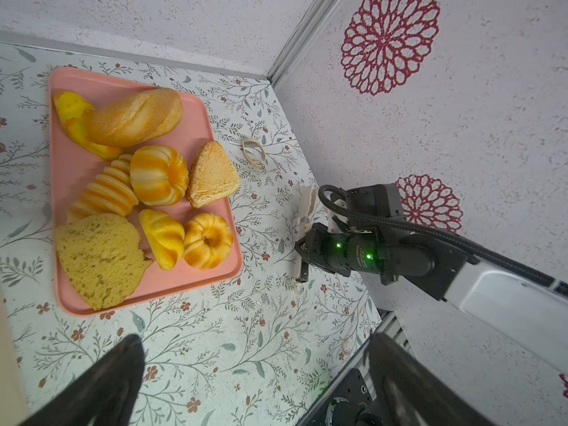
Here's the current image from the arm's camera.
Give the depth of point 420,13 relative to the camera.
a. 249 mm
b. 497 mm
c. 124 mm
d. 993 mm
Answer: b. 497 mm
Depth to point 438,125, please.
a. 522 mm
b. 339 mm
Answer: a. 522 mm
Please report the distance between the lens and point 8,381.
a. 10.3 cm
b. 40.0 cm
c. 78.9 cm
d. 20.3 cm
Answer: d. 20.3 cm
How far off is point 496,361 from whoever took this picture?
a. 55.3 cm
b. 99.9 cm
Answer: a. 55.3 cm
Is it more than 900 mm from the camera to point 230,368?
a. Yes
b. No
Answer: b. No
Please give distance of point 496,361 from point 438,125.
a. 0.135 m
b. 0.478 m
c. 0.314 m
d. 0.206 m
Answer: b. 0.478 m
